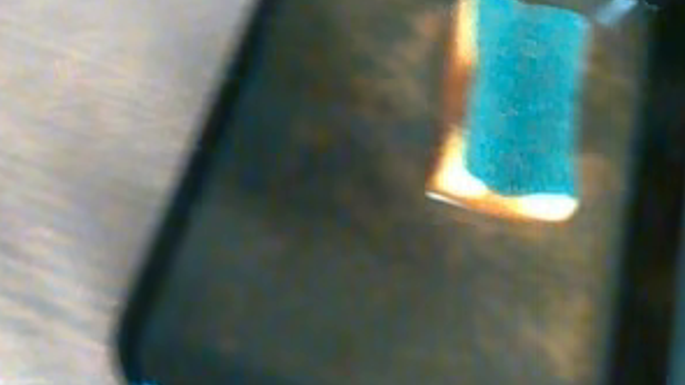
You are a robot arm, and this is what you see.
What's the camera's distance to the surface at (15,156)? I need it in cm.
Roughly 27.2 centimetres.

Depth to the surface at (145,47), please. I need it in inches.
Roughly 11.8 inches.

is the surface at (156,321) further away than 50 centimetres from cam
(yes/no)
No.

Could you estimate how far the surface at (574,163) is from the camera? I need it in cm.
Roughly 32.6 centimetres.

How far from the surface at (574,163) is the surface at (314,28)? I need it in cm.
Roughly 12.6 centimetres.

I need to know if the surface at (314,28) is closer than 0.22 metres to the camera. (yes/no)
No.

